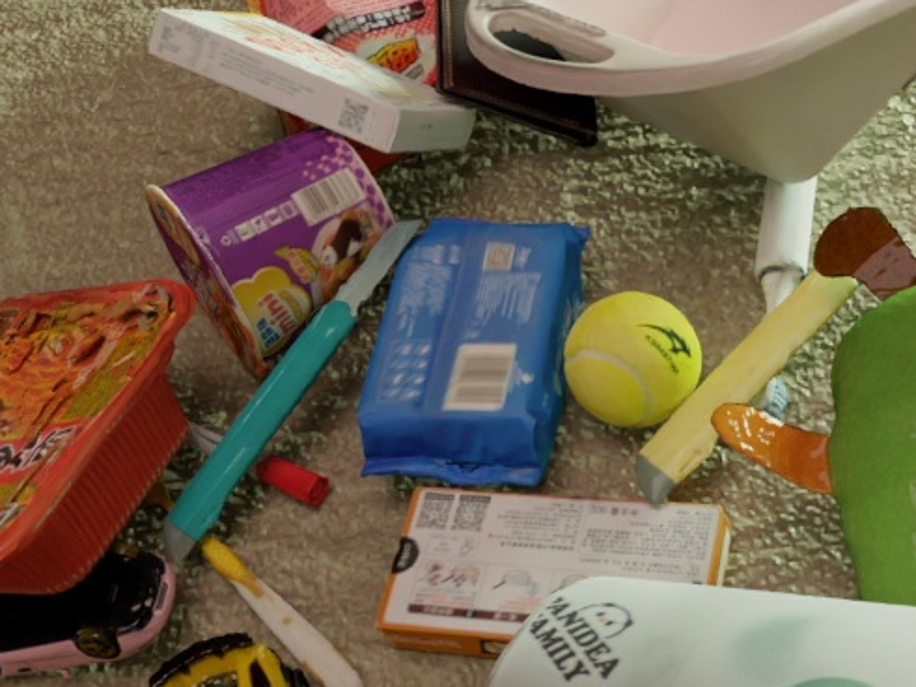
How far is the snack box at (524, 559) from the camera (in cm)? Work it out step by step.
Edge pixels: (392, 563), (720, 583)
Actual size across the line of sight ≈ 15.0 cm
Size in the image = √((720 - 392)² + (583 - 563)²) = 329 px
Focal length ≈ 1710 px
Distance from the camera = focal length · actual size / size in the image = 1710 · 15.0 / 329 = 78.0 cm
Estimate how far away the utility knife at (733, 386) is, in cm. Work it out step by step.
Edge pixels: (846, 276), (641, 493)
Actual size across the line of sight ≈ 14.0 cm
Size in the image = √((846 - 641)² + (493 - 276)²) = 299 px
Distance from the camera = focal length · actual size / size in the image = 1710 · 14.0 / 299 = 80.1 cm
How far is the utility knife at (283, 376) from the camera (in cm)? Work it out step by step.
Edge pixels: (407, 220), (166, 556)
Actual size across the line of sight ≈ 20.4 cm
Size in the image = √((407 - 166)² + (556 - 220)²) = 413 px
Distance from the camera = focal length · actual size / size in the image = 1710 · 20.4 / 413 = 84.5 cm
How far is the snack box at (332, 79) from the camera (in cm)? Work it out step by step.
Edge pixels: (157, 13), (464, 145)
Actual size across the line of sight ≈ 17.8 cm
Size in the image = √((464 - 157)² + (145 - 13)²) = 334 px
Distance from the camera = focal length · actual size / size in the image = 1710 · 17.8 / 334 = 91.1 cm
